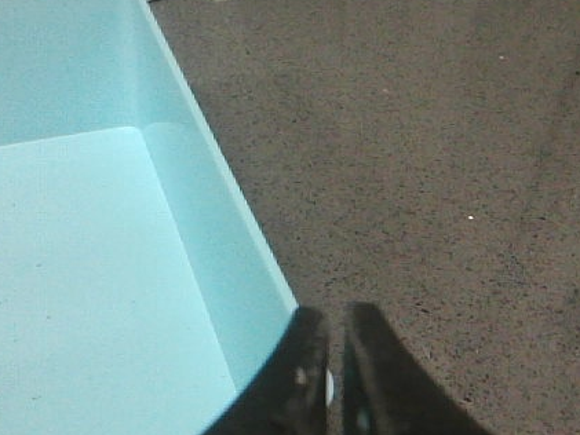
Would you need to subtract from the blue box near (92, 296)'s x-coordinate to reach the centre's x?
no
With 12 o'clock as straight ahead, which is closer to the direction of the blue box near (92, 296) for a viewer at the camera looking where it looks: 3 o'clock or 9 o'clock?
9 o'clock
